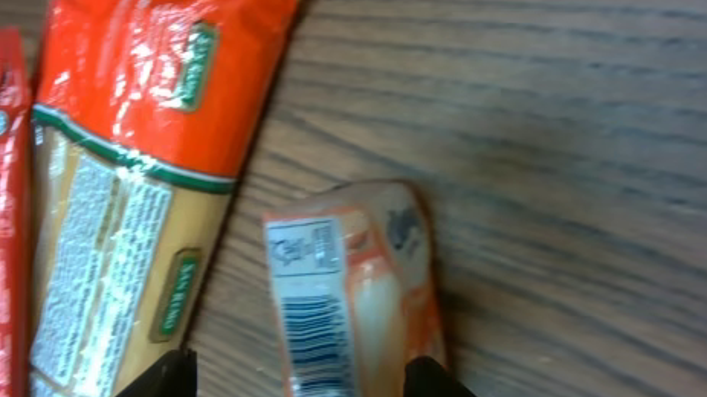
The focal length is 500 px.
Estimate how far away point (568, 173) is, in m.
0.129
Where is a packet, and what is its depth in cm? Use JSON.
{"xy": [164, 46], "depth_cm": 13.6}
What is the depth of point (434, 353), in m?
0.121
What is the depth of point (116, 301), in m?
0.151
